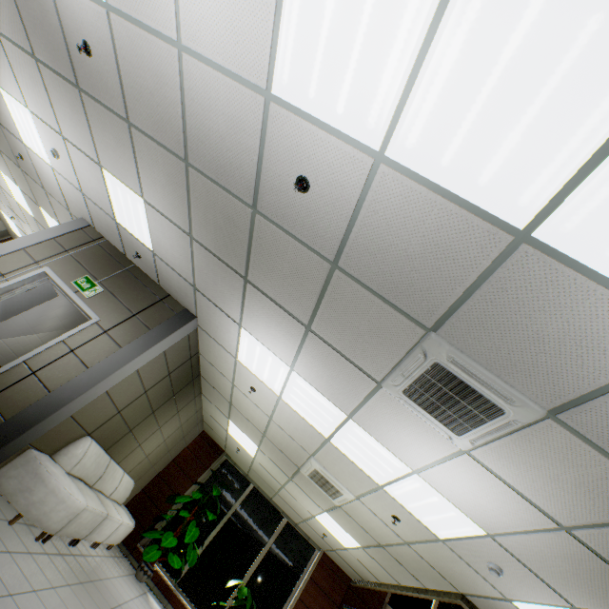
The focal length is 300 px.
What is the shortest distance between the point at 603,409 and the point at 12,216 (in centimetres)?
1523

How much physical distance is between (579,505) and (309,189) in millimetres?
3437

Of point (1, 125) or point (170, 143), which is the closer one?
point (170, 143)

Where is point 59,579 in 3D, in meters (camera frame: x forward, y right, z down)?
(3.76, -3.03, 3.39)

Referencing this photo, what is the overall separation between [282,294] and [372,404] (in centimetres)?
166

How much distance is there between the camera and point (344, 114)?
6.63 ft

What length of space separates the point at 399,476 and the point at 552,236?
3532mm

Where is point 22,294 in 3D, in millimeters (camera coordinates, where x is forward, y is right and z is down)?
(5168, -4788, -170)

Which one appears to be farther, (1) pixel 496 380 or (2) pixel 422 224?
(1) pixel 496 380

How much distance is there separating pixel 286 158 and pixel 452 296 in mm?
1686

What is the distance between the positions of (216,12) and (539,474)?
14.6 feet

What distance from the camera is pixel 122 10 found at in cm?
271

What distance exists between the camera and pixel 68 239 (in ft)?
19.1

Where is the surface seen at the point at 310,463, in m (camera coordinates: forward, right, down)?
(5.60, 0.11, 2.93)

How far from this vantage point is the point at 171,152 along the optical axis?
3371 millimetres

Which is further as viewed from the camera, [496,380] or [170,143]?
[170,143]

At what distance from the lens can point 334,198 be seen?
2.40 metres

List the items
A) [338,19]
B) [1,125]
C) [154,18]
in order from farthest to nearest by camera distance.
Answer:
1. [1,125]
2. [154,18]
3. [338,19]

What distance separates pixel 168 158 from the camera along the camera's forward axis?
344cm

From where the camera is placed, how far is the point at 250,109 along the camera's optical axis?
2.44 metres

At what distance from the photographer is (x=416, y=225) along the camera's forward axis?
2121mm

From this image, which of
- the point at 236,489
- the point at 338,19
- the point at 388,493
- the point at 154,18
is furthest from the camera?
the point at 236,489

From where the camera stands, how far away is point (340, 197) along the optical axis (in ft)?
7.77
